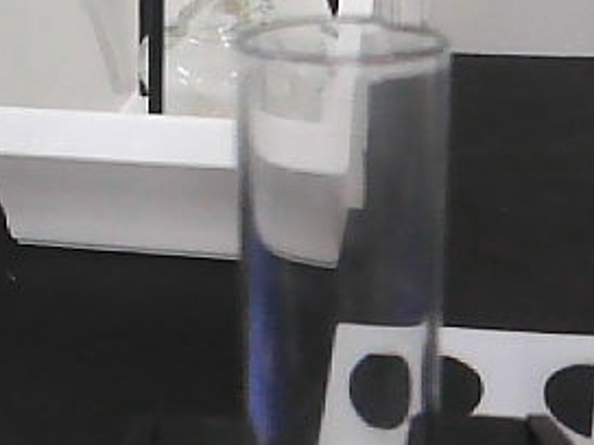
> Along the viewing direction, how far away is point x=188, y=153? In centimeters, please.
35.9 centimeters
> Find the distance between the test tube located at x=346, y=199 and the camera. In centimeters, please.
9.2 centimeters
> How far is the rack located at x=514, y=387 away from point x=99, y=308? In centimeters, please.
22.3 centimeters
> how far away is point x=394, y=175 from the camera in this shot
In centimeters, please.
9.1 centimeters
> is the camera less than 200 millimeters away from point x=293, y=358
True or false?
True
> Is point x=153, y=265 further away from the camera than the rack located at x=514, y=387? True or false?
True
